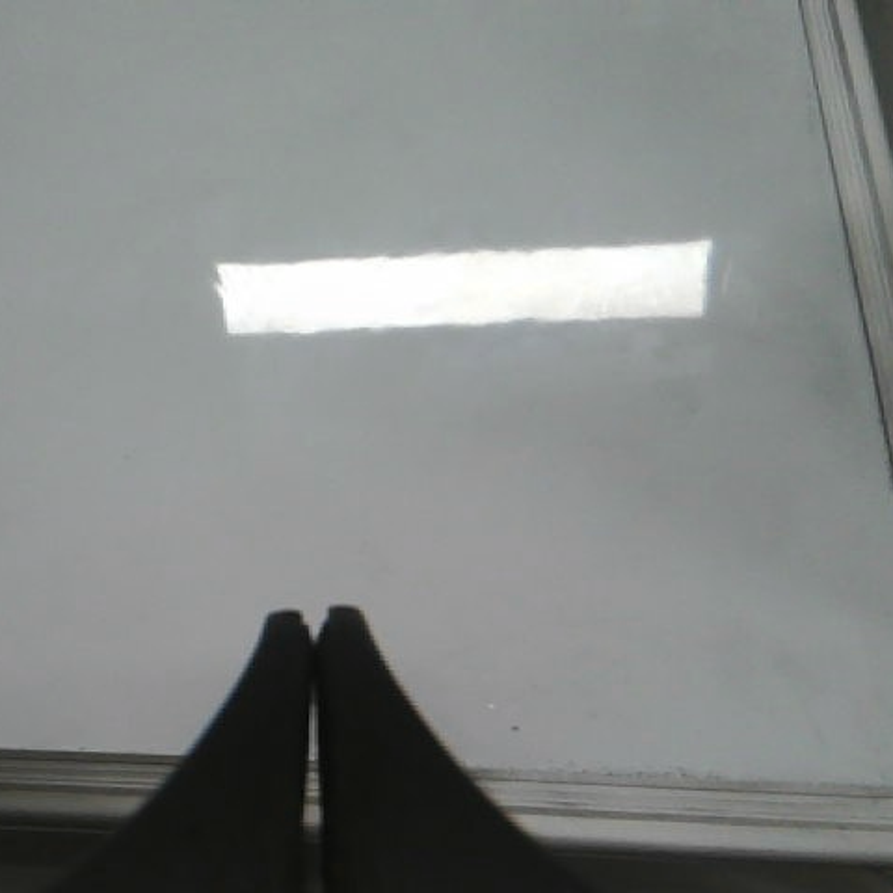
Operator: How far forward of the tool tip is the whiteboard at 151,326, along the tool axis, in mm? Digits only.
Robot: 214
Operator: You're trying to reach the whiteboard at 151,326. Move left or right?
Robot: left
